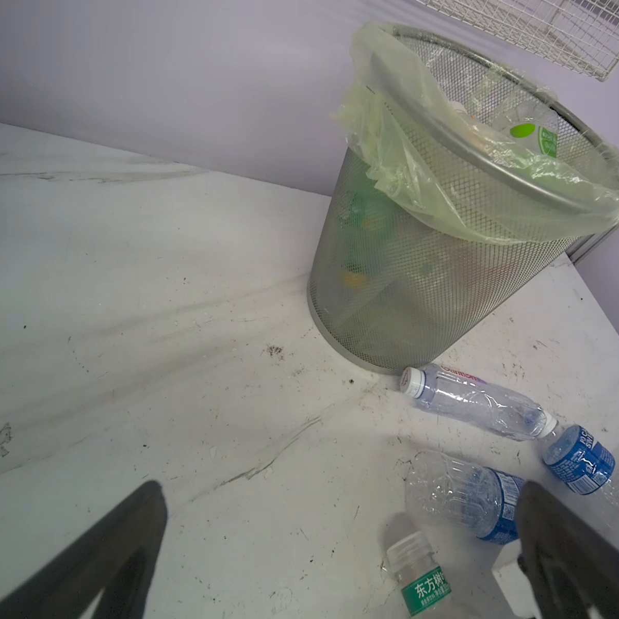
Q1. With columns numbered from the right edge, is the column shift that would bring the tea bottle at column 418, row 582 to the centre negative or positive?
A1. positive

Q2. Measuring the tea bottle at column 418, row 582's sideways offset from the gripper along the camera's right-to-left axis, is it negative or positive?
A2. negative

